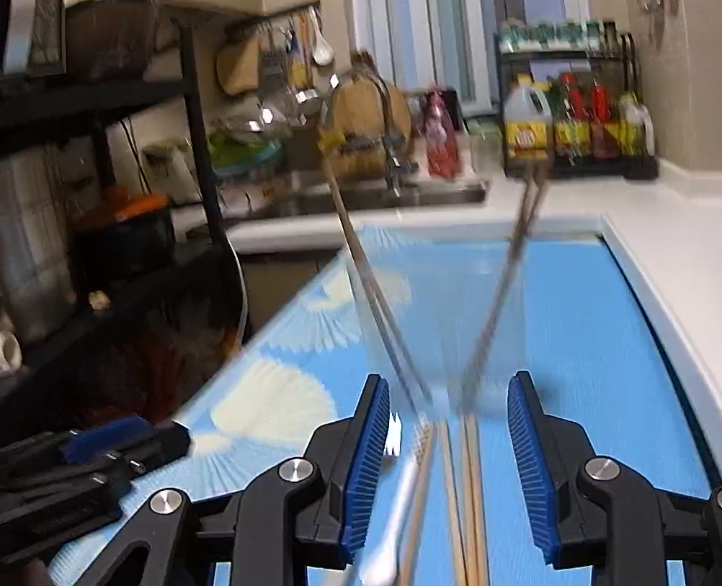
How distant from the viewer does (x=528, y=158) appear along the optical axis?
1.08 meters

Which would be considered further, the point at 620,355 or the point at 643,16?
the point at 643,16

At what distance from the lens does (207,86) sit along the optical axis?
1.41 metres

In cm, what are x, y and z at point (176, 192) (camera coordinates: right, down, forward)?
(-58.6, -30.1, 127.2)

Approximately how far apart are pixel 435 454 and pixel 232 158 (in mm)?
1191

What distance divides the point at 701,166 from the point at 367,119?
896 millimetres

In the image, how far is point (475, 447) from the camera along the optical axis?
0.35 metres

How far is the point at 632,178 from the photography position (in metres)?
0.94

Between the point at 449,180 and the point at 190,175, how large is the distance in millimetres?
807

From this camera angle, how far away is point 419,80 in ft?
4.45

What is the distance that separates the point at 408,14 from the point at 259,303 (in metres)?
1.06

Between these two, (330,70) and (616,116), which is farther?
(330,70)

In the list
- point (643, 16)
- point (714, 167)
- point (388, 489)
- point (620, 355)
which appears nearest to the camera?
point (388, 489)

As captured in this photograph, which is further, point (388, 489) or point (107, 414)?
point (107, 414)

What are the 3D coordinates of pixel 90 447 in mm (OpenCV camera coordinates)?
(-160, 87, 209)

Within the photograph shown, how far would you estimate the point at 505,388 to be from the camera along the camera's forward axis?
1.231 ft

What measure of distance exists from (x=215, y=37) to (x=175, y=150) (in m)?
0.54

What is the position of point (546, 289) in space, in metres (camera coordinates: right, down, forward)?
(0.263, -0.004, 0.593)

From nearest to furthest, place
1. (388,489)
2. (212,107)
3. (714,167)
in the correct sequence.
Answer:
(388,489) → (714,167) → (212,107)

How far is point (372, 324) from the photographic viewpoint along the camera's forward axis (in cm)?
39.3

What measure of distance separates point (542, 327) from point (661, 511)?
1.572 feet

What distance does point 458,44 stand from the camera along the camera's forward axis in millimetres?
1276

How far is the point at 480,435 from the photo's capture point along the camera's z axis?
0.36m
